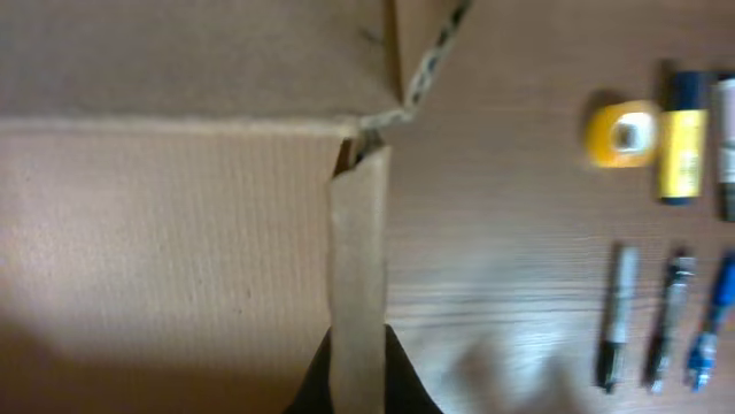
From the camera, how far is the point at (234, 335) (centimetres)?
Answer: Maybe 14 centimetres.
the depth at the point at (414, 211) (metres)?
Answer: The point at (414, 211) sits about 0.30 metres away.
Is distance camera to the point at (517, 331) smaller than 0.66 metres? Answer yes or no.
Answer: yes
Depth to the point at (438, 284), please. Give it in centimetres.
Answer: I'd say 31 centimetres.
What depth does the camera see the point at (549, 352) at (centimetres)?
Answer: 33 centimetres or so.
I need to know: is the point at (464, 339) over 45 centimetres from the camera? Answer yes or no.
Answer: no
